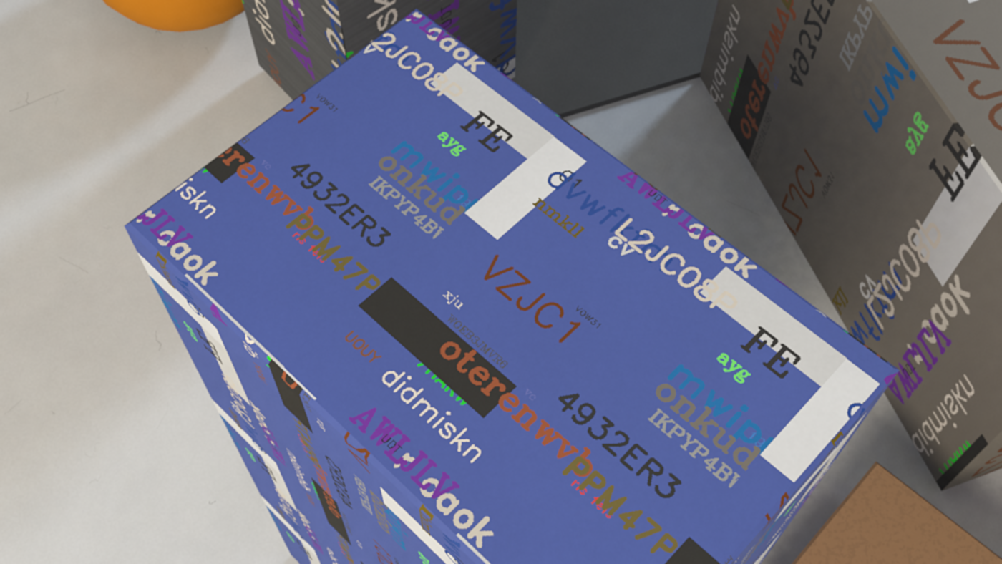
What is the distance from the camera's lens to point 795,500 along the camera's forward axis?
0.183 metres

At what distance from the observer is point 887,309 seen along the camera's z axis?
0.344m

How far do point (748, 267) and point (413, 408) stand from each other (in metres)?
0.056

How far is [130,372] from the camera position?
0.364 metres

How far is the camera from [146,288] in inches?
14.94

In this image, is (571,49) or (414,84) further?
(571,49)

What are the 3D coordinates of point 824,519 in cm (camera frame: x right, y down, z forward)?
(9.7, 7.1, 34.2)

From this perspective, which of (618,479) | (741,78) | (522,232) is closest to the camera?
(618,479)

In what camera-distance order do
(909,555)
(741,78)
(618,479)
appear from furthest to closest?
1. (741,78)
2. (909,555)
3. (618,479)

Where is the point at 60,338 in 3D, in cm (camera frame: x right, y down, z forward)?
(-14.2, 1.8, 37.0)

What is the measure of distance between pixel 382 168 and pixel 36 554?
212 millimetres

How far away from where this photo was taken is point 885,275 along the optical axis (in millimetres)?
339

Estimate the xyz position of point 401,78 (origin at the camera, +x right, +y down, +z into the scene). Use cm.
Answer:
(-1.7, -3.5, 19.6)

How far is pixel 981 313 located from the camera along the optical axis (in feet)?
0.978

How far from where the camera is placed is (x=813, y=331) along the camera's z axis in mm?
172

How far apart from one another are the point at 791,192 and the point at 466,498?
25.3cm

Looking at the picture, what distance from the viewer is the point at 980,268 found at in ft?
0.959

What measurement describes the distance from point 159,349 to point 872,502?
0.221 m

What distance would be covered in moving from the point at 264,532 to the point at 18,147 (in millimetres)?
173

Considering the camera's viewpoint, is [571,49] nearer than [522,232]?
No

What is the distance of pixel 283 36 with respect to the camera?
381 mm

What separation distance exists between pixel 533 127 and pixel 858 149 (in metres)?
0.173
